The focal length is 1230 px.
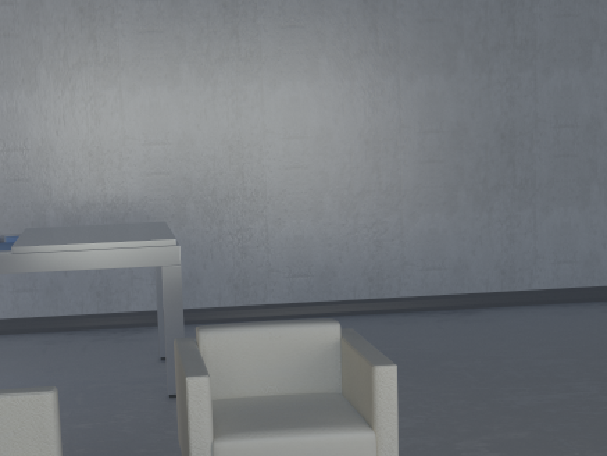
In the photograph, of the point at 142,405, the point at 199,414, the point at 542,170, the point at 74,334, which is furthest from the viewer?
the point at 542,170

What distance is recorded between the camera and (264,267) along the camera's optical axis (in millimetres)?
8991

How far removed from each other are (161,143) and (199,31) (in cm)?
83

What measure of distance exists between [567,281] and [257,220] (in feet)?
7.83

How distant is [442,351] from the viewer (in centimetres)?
765

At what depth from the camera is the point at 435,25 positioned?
9043 millimetres

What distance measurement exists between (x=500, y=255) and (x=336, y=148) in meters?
1.47

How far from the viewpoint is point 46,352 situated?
7993 millimetres

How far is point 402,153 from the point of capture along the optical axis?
9082 millimetres

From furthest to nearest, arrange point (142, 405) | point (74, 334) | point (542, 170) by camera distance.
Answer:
point (542, 170) → point (74, 334) → point (142, 405)

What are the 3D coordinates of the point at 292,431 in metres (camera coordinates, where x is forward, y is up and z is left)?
(4.30, -0.72, 0.04)

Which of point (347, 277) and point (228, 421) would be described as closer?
point (228, 421)

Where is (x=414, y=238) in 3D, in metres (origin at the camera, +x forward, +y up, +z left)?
(9.15, -0.08, -0.81)

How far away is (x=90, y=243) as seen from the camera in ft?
21.1

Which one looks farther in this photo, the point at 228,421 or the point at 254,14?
the point at 254,14

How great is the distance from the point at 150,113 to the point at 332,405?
4.54 metres

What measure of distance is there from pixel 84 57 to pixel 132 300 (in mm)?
1747

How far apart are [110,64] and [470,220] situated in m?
2.84

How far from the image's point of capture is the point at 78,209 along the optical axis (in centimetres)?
875

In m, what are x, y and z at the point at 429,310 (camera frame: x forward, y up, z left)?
(9.20, -0.62, -0.94)

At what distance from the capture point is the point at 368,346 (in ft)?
15.4

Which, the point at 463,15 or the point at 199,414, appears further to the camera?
the point at 463,15

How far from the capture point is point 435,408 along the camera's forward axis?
6.17 meters
